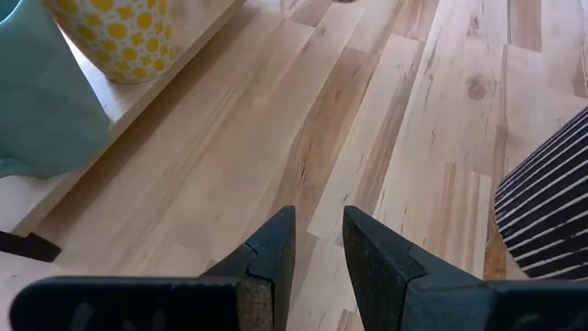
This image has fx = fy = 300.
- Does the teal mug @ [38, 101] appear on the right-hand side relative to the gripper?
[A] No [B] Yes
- [A]
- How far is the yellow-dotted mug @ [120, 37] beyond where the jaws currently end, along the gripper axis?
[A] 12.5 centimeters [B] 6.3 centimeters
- [A]
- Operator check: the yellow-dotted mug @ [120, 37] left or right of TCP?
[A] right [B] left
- [B]
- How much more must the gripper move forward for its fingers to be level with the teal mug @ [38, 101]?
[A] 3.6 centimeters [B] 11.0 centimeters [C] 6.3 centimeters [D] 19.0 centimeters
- [C]
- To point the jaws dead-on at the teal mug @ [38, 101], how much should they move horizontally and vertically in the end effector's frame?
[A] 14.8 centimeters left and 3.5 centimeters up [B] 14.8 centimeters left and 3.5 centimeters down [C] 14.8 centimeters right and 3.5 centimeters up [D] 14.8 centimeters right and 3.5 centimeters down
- [A]
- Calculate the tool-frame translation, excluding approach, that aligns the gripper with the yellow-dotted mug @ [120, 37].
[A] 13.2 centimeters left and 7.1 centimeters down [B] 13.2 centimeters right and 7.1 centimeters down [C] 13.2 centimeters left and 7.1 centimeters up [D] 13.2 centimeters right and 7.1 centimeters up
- [C]
